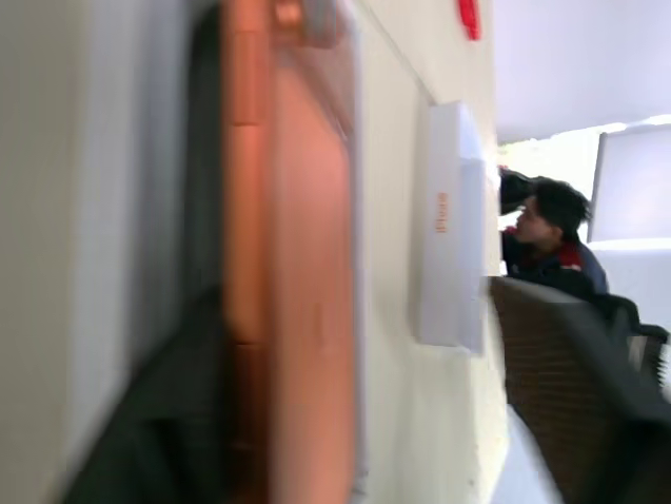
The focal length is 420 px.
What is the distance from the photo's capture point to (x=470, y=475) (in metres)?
0.396

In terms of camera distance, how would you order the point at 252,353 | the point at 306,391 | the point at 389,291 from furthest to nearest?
the point at 389,291
the point at 306,391
the point at 252,353

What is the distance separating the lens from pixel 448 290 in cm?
28.5

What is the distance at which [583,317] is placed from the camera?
0.072 metres

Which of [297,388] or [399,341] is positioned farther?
[399,341]

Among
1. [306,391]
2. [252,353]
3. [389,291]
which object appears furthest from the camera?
[389,291]

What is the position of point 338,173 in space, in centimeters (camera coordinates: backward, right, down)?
(-15.2, 0.1, -2.9)

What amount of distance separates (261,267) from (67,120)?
5.7cm

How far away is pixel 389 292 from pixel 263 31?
17.7 centimetres

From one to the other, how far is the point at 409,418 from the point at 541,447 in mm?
198

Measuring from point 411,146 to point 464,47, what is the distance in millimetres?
254

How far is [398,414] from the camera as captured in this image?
24.4 cm

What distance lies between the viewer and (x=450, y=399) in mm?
341

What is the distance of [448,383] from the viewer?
1.117 feet

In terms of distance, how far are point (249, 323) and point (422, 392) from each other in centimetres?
23.8

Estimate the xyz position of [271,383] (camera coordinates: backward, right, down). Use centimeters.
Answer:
(-7.8, -1.2, 2.5)

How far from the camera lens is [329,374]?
133 mm

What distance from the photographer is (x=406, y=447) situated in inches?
9.88

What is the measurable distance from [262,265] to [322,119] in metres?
0.073

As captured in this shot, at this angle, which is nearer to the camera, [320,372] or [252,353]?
[252,353]

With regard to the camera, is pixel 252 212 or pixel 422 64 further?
pixel 422 64

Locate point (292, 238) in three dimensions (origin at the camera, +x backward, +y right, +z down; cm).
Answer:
(-10.0, -1.0, -0.3)

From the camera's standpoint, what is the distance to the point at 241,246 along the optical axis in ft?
0.252
